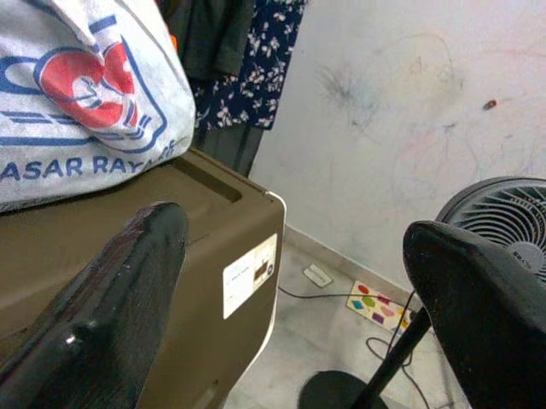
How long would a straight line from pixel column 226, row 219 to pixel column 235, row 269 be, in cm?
Roughly 4.7 cm
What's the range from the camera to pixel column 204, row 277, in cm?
Roughly 27.9 cm
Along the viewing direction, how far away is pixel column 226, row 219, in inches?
Roughly 12.8 in
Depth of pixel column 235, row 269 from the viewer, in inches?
Roughly 12.5 in
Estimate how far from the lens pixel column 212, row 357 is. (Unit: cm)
Roughly 31.8 cm
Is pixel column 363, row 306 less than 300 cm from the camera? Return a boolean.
True
